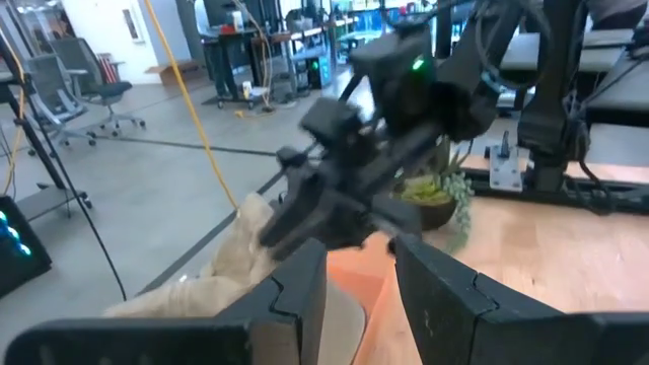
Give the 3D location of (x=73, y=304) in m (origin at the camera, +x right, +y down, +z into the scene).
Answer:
(-1.289, 0.604, 1.650)

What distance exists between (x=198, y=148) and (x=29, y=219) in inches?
58.27

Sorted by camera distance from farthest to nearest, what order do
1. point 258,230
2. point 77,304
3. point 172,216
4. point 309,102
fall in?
point 309,102
point 172,216
point 77,304
point 258,230

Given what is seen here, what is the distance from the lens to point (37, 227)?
7.664 feet

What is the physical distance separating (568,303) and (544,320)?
0.425 meters

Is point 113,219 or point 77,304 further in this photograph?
point 113,219

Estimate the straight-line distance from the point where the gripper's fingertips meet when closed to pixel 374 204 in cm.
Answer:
15.2

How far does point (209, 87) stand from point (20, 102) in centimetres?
377.5

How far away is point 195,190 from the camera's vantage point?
2.593 metres

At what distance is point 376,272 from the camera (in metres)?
0.427

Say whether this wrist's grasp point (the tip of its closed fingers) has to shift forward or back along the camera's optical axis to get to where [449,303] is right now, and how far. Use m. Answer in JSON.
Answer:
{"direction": "back", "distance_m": 0.042}

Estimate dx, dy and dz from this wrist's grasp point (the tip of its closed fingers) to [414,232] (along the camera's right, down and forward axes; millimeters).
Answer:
(50, 13, 118)

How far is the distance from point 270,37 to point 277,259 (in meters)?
4.556

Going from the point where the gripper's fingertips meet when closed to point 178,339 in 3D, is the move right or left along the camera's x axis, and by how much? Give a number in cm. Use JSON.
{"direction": "left", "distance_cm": 2.6}

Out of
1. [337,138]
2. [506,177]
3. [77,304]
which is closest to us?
[337,138]

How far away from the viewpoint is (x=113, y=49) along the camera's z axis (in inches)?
213.25

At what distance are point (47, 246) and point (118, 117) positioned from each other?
249.1cm

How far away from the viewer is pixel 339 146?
268 millimetres

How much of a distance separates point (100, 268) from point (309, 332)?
2267 millimetres

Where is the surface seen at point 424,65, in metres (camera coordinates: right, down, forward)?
(0.082, -0.102, 0.277)

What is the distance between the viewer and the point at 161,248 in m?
1.978

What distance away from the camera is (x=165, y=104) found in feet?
16.760

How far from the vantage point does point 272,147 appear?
125.88 inches

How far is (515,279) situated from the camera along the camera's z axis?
0.408 m

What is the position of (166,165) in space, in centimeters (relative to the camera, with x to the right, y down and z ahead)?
(-150.7, -18.9, 307.2)

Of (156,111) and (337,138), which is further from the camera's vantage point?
(156,111)

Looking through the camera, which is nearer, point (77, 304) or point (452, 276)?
point (452, 276)
